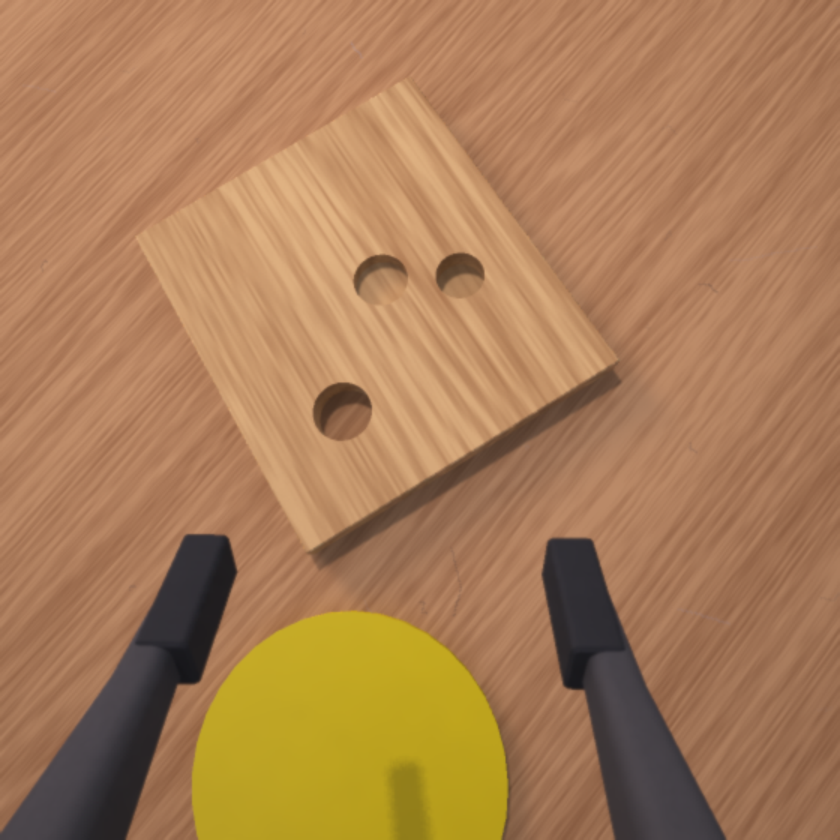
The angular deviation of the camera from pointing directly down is 13 degrees.
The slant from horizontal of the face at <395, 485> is 1 degree.
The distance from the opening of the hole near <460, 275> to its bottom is 0.9 centimetres.
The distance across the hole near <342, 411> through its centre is 2.1 centimetres.
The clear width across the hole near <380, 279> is 2.0 centimetres.
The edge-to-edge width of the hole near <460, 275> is 1.8 centimetres.
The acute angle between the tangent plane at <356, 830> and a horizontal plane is 0 degrees.
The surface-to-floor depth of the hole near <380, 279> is 0.6 centimetres.
